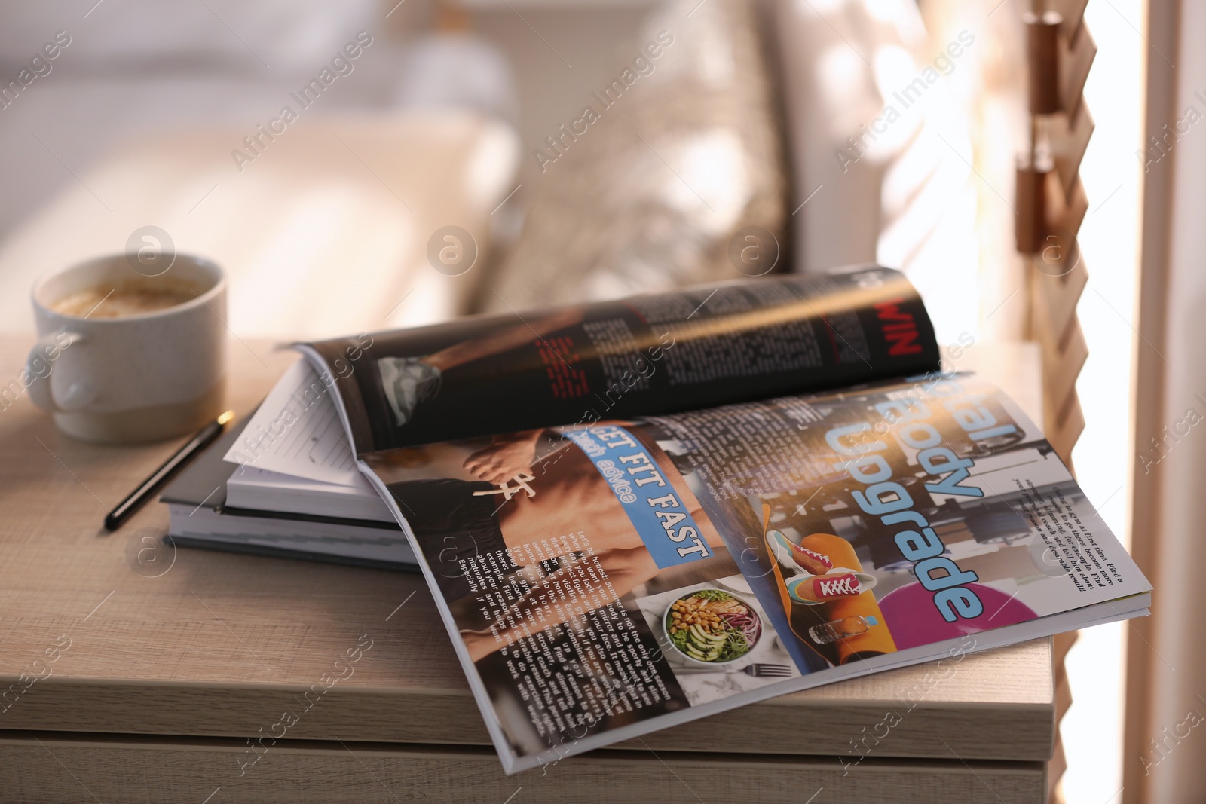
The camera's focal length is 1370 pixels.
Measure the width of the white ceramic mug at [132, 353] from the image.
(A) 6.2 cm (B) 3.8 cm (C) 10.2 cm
C

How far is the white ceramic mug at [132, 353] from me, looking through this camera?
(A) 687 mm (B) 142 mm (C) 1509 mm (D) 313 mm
A

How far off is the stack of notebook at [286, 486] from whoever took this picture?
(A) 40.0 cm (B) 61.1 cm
B

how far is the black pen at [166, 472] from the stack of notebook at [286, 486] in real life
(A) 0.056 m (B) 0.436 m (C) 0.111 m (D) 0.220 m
C

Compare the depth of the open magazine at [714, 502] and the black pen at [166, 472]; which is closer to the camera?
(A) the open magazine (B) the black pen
A

